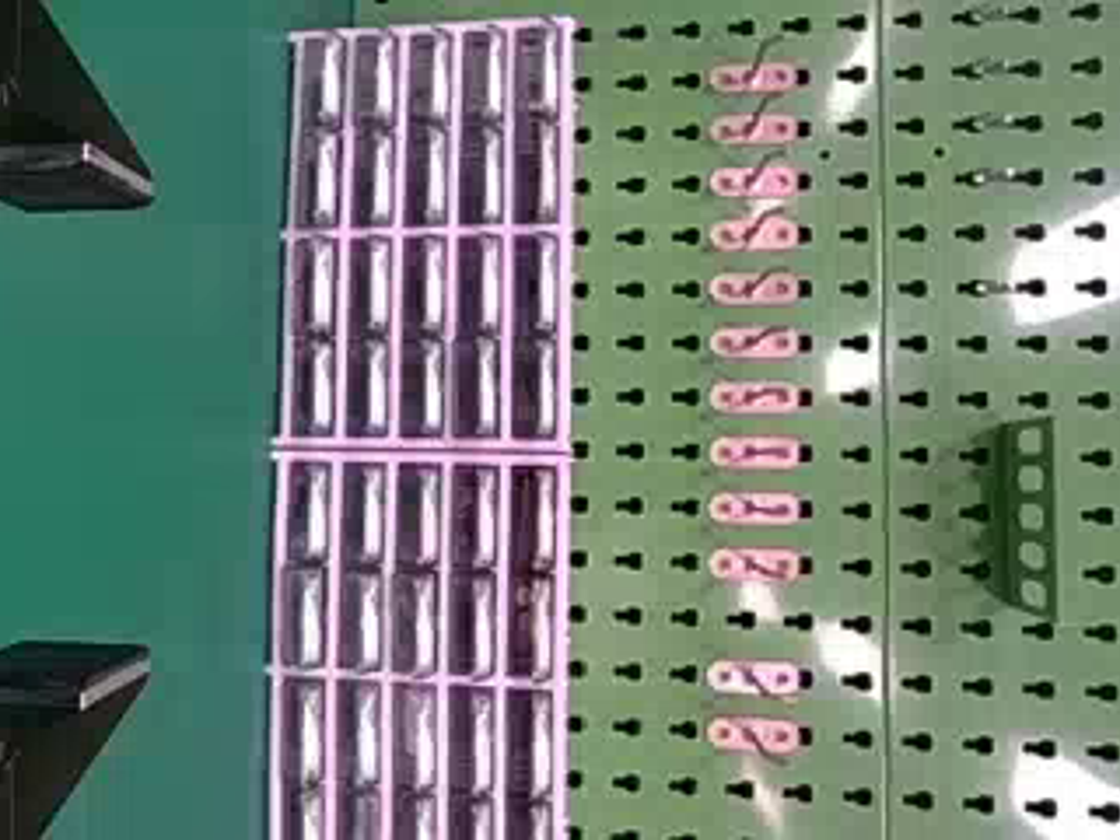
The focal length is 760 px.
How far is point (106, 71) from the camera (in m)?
0.365
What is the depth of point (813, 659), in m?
0.659
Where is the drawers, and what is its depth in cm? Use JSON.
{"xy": [425, 456], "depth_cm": 55.5}
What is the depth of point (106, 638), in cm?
37.6
